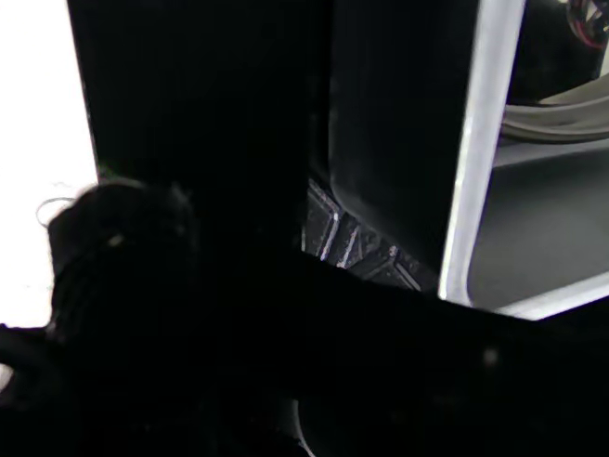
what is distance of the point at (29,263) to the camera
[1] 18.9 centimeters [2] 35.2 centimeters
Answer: 2
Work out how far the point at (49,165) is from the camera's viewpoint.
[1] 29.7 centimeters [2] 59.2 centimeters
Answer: 1
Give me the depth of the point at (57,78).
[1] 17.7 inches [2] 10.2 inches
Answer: 2
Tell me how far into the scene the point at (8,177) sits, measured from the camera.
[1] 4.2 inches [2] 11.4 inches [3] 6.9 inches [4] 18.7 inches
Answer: 2
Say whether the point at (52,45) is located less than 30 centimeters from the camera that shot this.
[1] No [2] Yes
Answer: 2
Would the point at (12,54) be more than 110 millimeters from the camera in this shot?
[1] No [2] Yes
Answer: 2
